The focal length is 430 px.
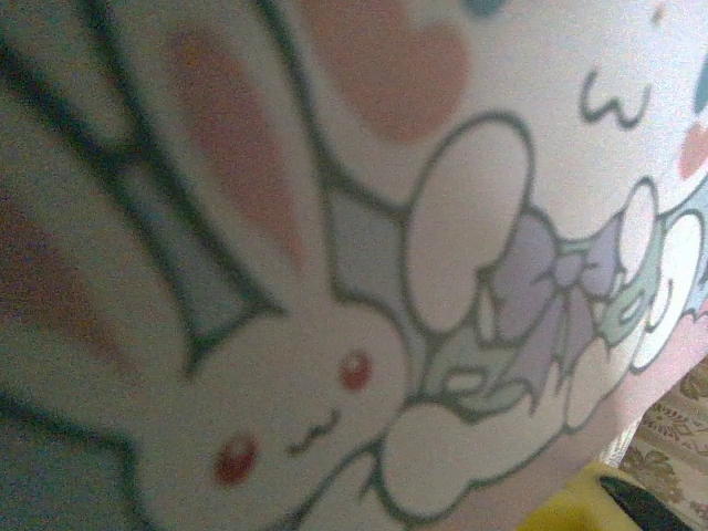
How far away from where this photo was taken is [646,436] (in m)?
0.511

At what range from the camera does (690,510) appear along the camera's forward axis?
47.1 cm

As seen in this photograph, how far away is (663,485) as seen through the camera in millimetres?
490

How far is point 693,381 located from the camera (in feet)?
1.621

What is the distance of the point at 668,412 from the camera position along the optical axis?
1.649 ft
